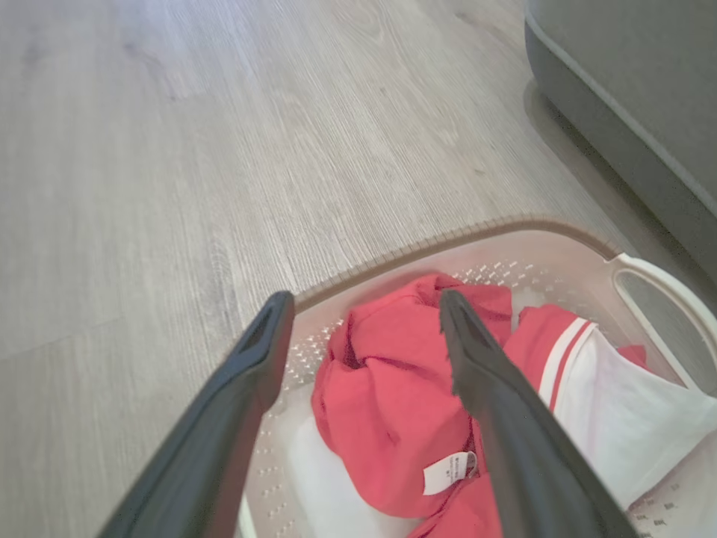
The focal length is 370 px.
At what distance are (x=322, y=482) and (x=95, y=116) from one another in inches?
22.57

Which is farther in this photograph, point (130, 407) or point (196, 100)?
point (196, 100)

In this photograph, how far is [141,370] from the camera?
1.229 feet

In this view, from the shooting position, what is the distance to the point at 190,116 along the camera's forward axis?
0.519m

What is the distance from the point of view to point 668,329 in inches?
9.01

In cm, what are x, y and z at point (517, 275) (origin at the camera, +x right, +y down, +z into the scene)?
(13.3, 0.5, 29.9)

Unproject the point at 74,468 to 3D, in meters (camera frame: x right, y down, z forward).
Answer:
(-0.261, 0.184, 0.340)

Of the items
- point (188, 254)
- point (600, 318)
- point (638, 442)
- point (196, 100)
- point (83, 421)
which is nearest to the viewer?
point (638, 442)

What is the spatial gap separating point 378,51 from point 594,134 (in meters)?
0.353

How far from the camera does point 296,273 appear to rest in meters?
0.414

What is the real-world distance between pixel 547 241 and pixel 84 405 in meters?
0.447

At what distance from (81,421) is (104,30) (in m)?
0.635

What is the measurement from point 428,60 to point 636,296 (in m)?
0.479

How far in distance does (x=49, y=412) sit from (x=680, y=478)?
0.528 metres

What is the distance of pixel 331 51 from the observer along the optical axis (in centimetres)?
57.3

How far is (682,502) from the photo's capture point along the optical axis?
209 mm

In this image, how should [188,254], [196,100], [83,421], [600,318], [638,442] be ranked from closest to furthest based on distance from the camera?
[638,442] < [600,318] < [83,421] < [188,254] < [196,100]

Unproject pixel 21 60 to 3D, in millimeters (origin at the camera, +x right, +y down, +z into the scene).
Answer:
(-557, -344, 584)

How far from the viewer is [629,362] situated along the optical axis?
213mm

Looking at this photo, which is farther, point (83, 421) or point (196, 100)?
point (196, 100)

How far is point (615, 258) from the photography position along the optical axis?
0.786 ft

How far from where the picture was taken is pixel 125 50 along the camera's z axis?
0.585 m

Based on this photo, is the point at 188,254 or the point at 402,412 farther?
the point at 188,254
